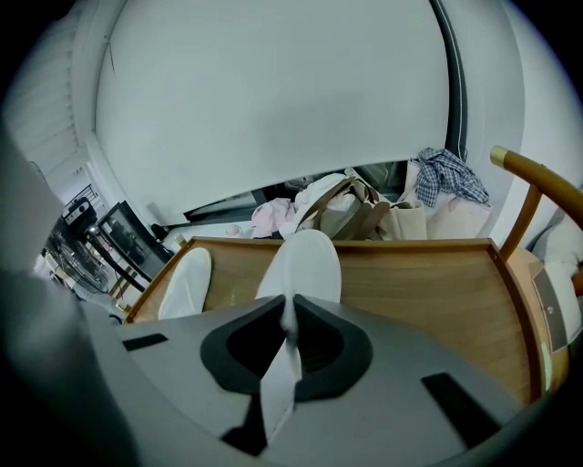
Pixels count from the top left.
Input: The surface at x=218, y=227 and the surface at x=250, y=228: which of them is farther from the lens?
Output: surface at x=218, y=227
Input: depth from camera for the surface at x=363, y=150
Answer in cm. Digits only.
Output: 42.0
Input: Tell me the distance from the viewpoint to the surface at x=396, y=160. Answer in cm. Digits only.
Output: 41.0
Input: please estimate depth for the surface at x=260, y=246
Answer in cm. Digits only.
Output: 24.4
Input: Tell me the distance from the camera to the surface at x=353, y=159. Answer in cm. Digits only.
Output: 45.3
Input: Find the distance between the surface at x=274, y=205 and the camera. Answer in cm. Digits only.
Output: 65.4
